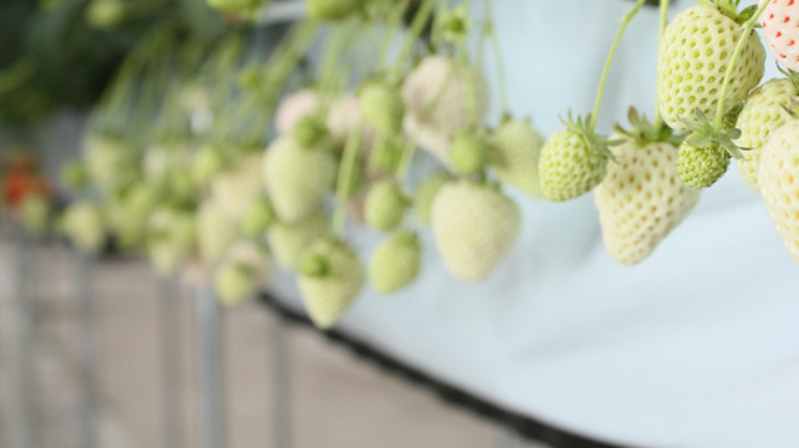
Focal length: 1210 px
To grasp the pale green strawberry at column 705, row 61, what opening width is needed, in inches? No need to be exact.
about 1 inch
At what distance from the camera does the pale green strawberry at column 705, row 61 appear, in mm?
about 272 millimeters
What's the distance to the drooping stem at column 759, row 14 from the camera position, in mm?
about 262 millimeters
